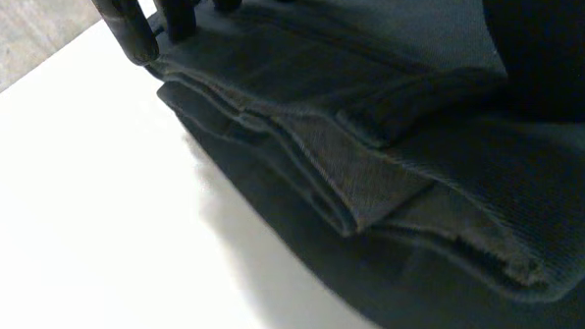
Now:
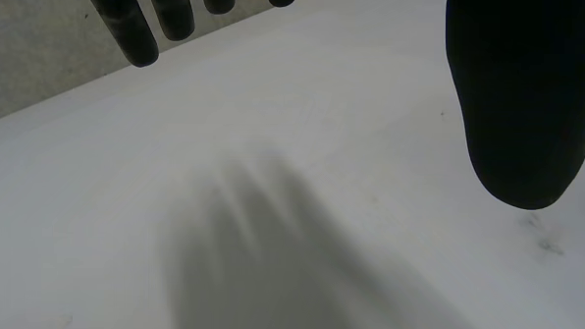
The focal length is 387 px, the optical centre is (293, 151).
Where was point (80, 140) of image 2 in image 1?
out of view
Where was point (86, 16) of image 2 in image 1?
out of view
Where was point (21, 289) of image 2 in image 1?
out of view
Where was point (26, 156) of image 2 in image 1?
out of view
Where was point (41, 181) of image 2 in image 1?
out of view
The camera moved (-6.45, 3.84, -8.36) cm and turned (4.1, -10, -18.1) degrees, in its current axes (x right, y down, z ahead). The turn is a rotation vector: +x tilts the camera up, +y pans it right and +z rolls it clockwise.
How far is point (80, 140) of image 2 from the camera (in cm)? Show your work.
Same point in image 1: out of view, so can't triangulate
Depth by eye ≈ 42.7 cm
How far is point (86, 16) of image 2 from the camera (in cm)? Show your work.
Same point in image 1: out of view, so can't triangulate
Depth by eye ≈ 63.9 cm
